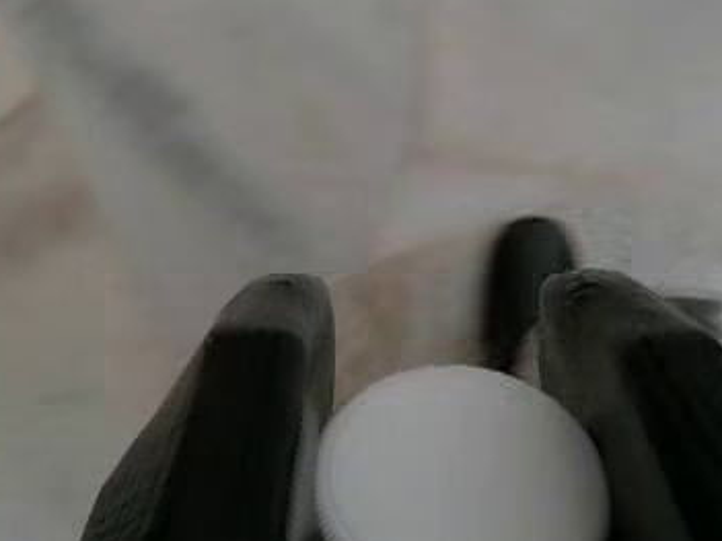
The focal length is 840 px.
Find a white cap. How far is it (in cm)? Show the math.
Location: (461, 486)
Endpoints: (321, 535), (605, 535)
Size in the image = 605 - 321 = 284 px
Physical size: about 2.4 cm
Distance = focal length * physical size / size in the image = 840 * 2.4 / 284 = 7.1 cm
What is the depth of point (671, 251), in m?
0.645
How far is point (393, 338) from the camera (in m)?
0.636
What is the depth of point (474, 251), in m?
0.643
